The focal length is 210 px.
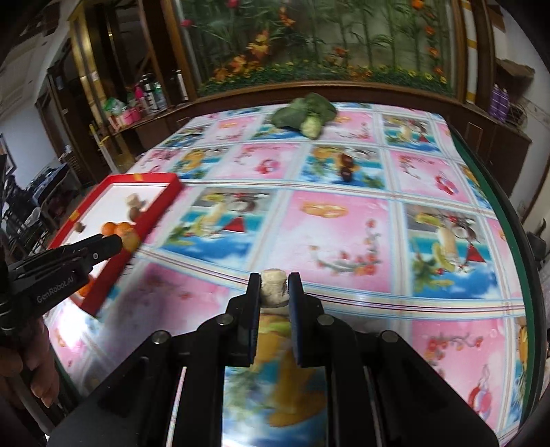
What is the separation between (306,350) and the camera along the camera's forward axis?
0.200 ft

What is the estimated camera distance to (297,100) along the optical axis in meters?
0.389

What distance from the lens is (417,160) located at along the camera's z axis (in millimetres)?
287

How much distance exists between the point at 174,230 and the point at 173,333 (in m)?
0.143

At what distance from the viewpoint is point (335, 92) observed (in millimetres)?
965

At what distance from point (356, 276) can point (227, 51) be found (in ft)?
4.850

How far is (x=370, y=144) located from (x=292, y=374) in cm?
37.2

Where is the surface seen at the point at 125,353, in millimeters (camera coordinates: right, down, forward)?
(-149, 128, 147)

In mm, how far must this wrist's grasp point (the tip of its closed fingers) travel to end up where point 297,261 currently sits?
74

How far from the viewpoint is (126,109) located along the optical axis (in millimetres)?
1331

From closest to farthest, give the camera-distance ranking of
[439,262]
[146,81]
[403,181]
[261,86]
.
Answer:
[439,262], [403,181], [261,86], [146,81]

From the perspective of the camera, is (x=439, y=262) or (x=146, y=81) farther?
(x=146, y=81)

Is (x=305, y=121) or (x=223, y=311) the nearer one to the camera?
(x=223, y=311)

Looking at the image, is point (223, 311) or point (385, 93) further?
point (385, 93)

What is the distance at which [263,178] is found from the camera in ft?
1.006

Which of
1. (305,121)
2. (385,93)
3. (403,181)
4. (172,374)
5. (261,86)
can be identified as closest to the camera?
(172,374)

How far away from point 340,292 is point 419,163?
0.883ft

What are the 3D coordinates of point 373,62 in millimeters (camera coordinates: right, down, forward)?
(572, -933, 822)

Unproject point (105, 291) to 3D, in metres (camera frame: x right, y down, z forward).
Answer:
(-0.213, 0.082, 0.198)

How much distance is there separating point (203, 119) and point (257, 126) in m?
0.249

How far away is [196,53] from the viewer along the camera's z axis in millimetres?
1030

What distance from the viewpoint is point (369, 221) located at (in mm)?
217

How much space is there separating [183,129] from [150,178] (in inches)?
13.18

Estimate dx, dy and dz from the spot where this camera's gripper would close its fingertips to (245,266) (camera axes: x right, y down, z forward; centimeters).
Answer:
(-2.7, 0.2, 7.6)

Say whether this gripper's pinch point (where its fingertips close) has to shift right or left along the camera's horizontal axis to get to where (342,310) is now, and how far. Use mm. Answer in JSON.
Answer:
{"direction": "right", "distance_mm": 56}

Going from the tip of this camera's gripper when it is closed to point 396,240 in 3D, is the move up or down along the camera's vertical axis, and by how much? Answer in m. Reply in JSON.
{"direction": "up", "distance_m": 0.022}

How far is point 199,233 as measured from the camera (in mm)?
250
